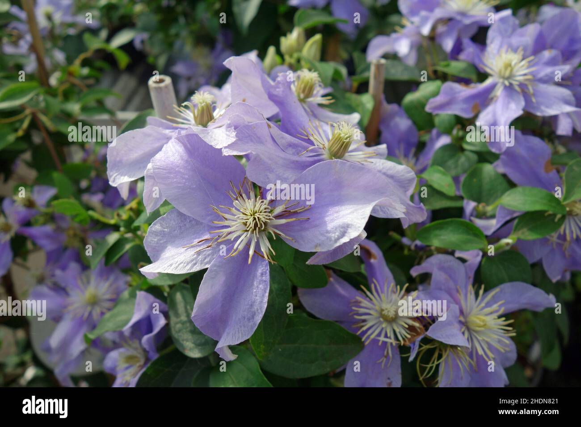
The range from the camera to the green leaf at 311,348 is 0.367 metres.
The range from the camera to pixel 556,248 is 0.415 metres.
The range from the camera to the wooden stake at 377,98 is 0.450 metres.
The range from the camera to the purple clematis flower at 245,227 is 0.327 metres.
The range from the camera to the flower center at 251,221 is 0.326 metres.
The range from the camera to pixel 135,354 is 0.410 metres.
